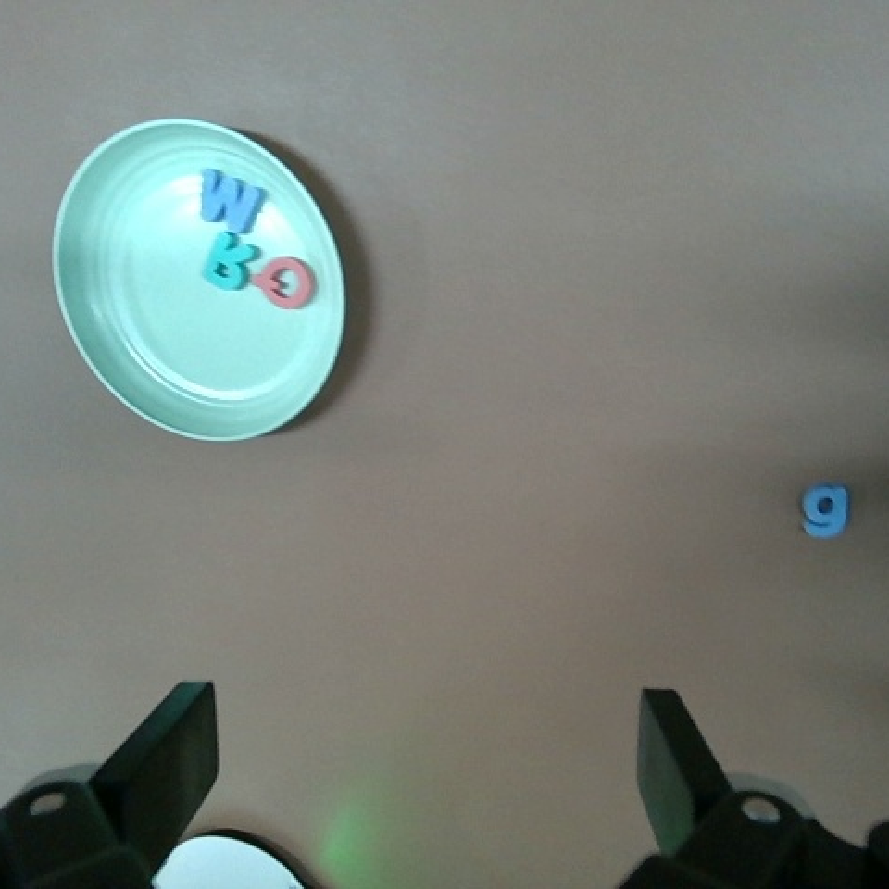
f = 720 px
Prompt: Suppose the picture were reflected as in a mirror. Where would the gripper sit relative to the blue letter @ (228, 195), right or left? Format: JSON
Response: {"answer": "left"}

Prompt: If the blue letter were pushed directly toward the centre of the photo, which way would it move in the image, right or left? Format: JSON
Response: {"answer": "right"}

